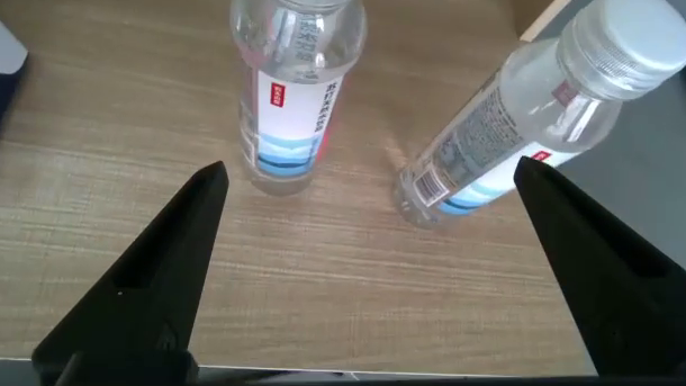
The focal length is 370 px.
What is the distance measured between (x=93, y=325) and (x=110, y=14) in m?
0.33

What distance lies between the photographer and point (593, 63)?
130 mm

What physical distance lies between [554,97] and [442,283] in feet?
0.60

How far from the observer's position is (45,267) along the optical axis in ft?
0.77

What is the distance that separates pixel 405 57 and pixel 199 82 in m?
0.19

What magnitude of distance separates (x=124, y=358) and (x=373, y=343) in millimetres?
228

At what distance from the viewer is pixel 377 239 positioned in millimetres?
290

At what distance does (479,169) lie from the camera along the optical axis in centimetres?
19.1

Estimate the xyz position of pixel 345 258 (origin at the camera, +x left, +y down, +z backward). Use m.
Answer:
(-0.002, 0.049, -0.280)

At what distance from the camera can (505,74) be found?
0.16m

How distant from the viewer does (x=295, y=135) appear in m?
0.18

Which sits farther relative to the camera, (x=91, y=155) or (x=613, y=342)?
(x=91, y=155)

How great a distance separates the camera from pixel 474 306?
0.949 ft

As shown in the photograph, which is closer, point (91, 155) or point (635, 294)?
point (635, 294)

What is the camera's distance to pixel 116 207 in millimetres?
255

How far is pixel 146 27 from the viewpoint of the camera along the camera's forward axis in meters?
0.31

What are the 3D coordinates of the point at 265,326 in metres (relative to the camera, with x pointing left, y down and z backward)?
(0.053, 0.092, -0.253)

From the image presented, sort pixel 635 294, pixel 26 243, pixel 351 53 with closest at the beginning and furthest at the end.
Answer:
pixel 635 294, pixel 351 53, pixel 26 243

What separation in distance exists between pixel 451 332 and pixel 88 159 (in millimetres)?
297

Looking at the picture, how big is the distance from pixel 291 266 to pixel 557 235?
20.1cm

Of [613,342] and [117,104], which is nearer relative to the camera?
[613,342]

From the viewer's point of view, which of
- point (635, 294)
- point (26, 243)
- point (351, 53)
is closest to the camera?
point (635, 294)

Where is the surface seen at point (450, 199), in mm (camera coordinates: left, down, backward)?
(-69, 4, -234)
